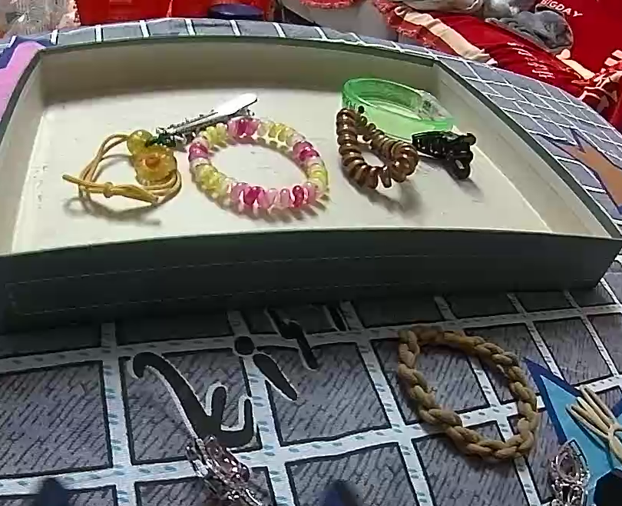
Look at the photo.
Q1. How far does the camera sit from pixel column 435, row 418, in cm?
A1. roughly 14.3 cm

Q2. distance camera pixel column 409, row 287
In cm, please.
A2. roughly 18.3 cm

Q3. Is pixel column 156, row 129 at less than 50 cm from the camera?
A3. yes

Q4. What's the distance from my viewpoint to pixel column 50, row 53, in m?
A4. roughly 0.254 m

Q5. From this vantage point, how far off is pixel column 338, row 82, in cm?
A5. roughly 33.4 cm

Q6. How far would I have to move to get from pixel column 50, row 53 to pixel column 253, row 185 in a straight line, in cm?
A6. roughly 17.8 cm

